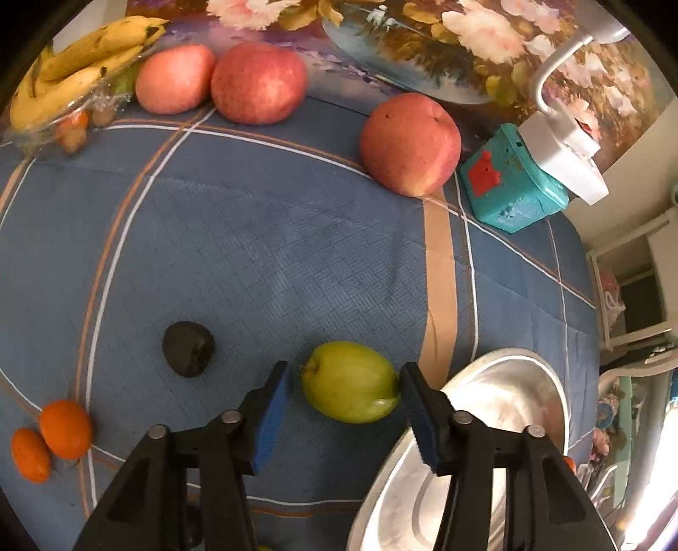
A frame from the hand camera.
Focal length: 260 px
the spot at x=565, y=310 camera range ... 244 millimeters.
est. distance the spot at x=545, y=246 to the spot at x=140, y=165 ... 429 millimeters.
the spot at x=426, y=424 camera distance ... 80 millimeters.
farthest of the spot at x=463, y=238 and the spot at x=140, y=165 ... The spot at x=463, y=238.
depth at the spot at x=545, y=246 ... 260 millimeters.
